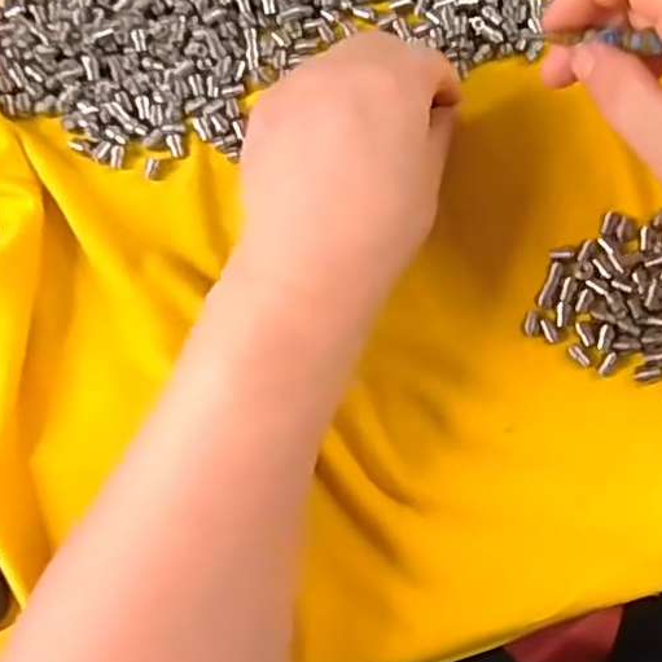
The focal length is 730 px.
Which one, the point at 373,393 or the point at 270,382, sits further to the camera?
the point at 373,393

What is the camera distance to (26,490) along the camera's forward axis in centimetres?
32.5

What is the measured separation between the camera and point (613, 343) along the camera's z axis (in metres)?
0.279

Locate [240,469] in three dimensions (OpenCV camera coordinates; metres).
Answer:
(-0.025, 0.042, 0.246)

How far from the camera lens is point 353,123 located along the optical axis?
24.1cm

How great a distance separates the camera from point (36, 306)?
33.1 cm

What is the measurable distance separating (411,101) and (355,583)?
0.179 m

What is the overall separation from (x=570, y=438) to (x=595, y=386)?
0.074 feet

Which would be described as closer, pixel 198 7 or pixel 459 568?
pixel 459 568

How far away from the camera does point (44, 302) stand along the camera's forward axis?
33.3 centimetres

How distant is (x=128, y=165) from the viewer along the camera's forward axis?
1.113 ft

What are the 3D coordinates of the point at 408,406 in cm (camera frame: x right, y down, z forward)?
(3.3, 2.9, 29.6)

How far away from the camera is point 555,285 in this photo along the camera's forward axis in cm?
28.7

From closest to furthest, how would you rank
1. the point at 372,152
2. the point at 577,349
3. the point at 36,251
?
the point at 372,152, the point at 577,349, the point at 36,251

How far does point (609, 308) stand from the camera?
279mm

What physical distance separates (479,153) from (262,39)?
114 mm

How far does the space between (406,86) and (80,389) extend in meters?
0.182

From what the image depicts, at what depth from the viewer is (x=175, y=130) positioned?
0.334 meters

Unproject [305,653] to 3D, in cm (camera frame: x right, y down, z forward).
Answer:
(-0.6, 11.5, 29.1)

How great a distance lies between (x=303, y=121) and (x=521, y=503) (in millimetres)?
165

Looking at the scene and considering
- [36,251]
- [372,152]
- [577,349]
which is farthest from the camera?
[36,251]

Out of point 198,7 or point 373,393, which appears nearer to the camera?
point 373,393
